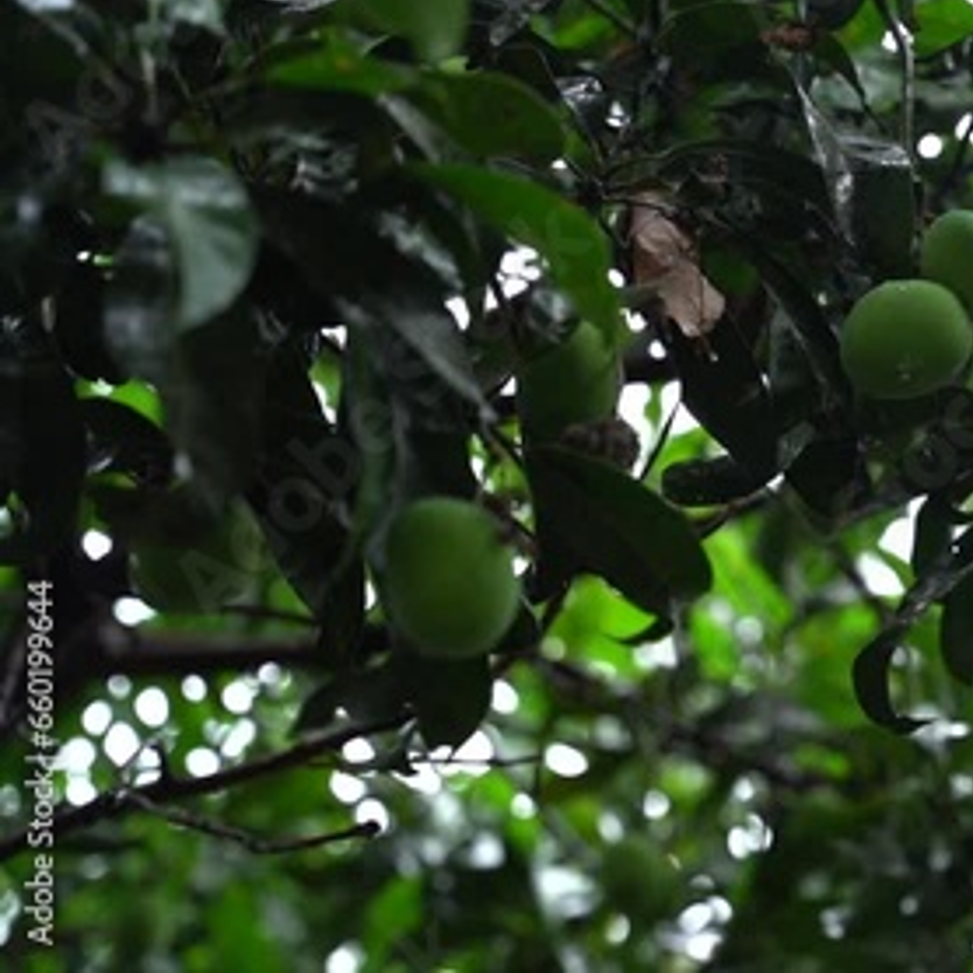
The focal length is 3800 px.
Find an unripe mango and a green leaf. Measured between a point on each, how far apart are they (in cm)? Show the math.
Unripe mango: at (449, 579), depth ≈ 152.6 cm
Green leaf: at (540, 232), depth ≈ 156.2 cm
Difference in the image plane ≈ 14.5 cm
Depth difference = 156.2 - 152.6 = 3.6 cm
Total distance = √(difference in the image plane² + depth difference²) = √(14.5² + 3.6²) = 14.9 cm
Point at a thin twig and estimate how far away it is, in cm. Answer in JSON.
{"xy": [246, 834], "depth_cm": 200.0}
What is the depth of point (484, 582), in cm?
153.8
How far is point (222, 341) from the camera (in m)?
1.459
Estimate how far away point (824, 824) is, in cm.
266.4
